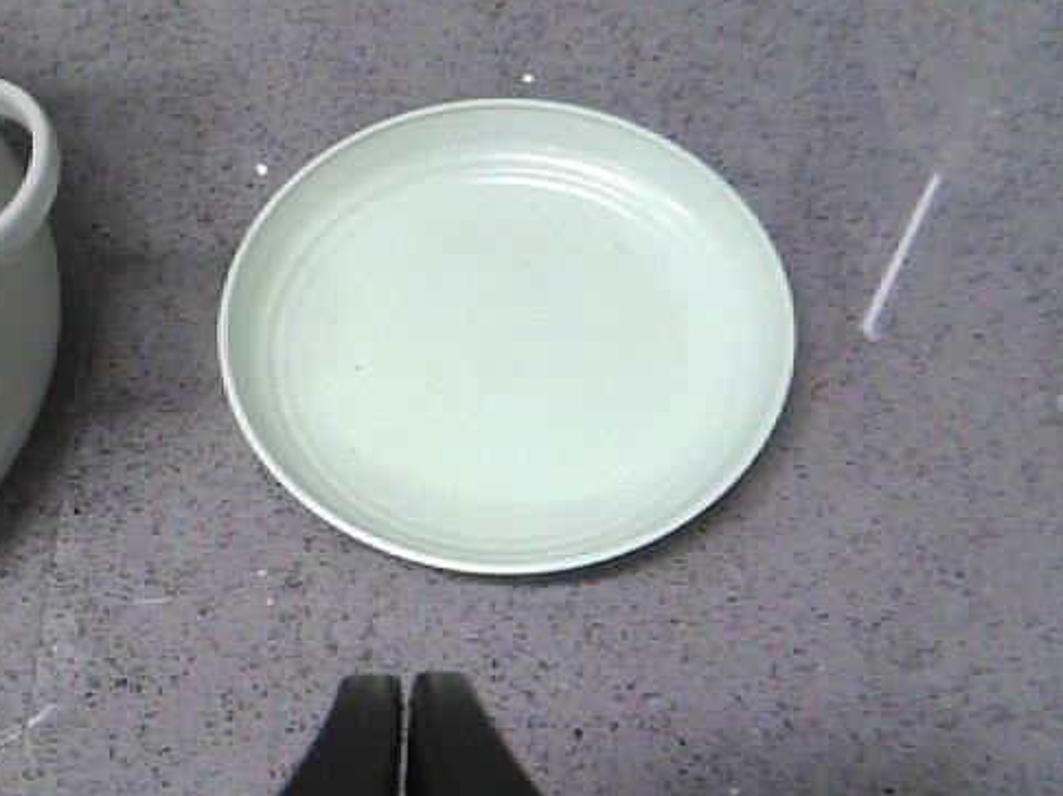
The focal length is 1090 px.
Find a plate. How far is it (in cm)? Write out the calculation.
Location: (507, 336)
Edges: (220, 337), (794, 337)
Apparent size = 794 - 220 = 574 px
True size ~ 19.4 cm
Distance = focal length * true size / apparent size = 1090 * 19.4 / 574 = 36.8 cm
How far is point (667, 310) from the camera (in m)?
0.40
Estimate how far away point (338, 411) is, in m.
0.39
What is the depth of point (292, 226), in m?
0.41
